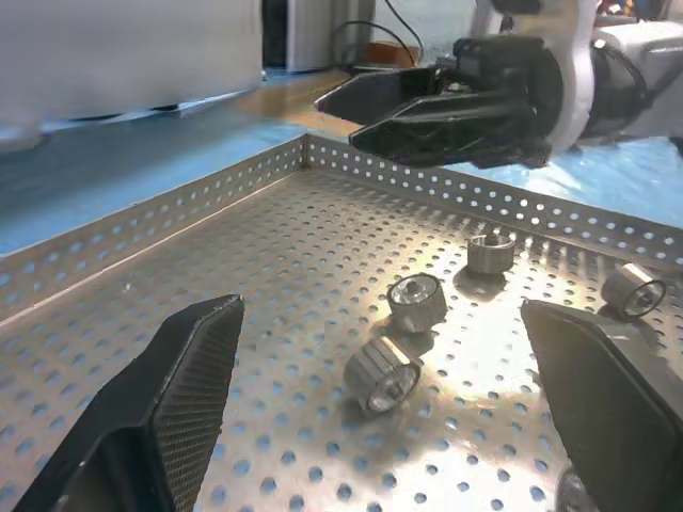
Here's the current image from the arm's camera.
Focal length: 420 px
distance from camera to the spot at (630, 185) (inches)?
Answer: 19.1 in
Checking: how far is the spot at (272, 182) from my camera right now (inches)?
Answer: 17.4 in
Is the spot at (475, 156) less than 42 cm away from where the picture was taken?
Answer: yes
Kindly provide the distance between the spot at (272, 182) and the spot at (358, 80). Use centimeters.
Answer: 22.7 cm
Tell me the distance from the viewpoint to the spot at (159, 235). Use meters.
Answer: 0.330 m
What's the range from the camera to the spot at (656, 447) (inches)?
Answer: 2.4 in
